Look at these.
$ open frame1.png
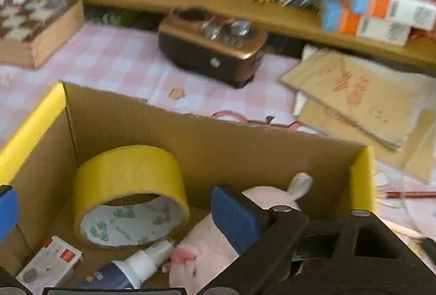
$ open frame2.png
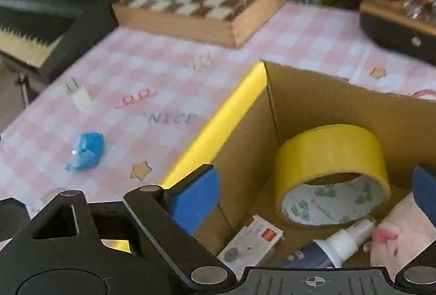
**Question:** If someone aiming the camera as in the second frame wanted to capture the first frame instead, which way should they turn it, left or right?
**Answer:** Right.

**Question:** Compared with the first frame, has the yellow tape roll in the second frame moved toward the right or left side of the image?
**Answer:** Right.

